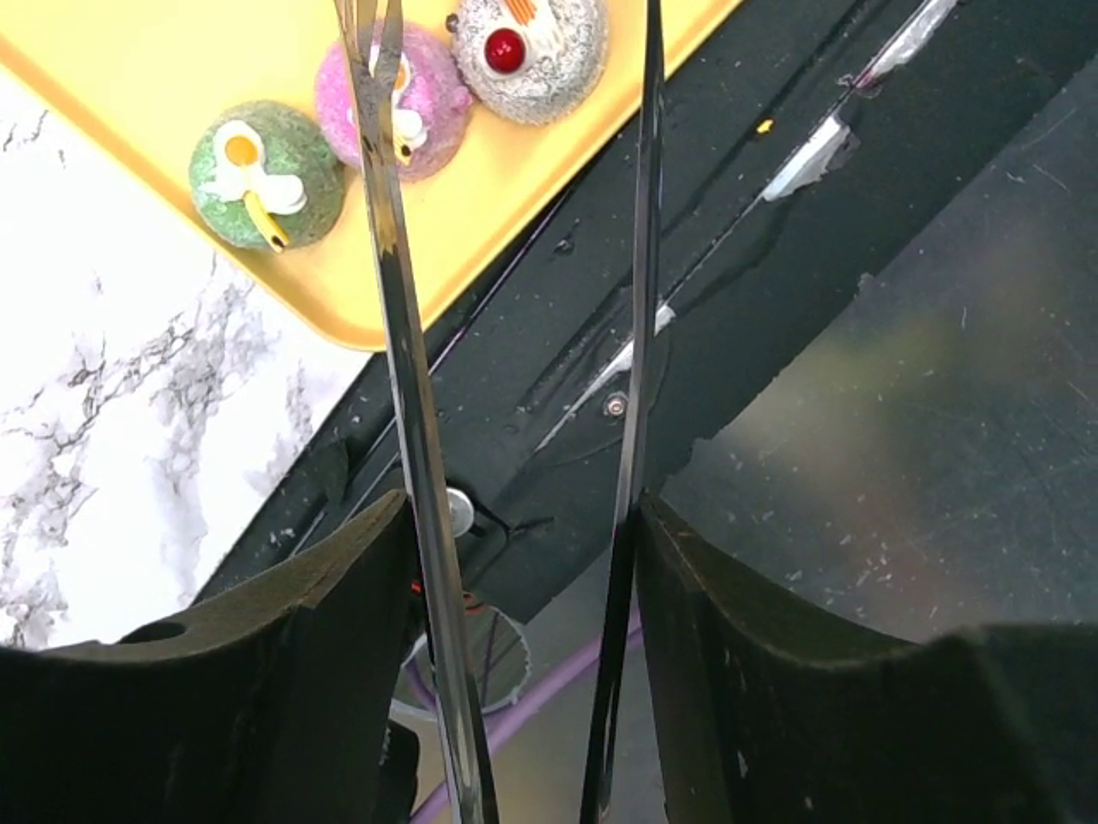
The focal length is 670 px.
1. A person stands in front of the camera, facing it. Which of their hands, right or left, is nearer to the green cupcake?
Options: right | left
right
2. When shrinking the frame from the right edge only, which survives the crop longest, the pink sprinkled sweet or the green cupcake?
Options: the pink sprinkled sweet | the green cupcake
the green cupcake
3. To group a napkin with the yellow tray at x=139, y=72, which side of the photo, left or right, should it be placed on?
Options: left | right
left
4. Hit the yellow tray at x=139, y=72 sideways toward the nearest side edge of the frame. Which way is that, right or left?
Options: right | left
left
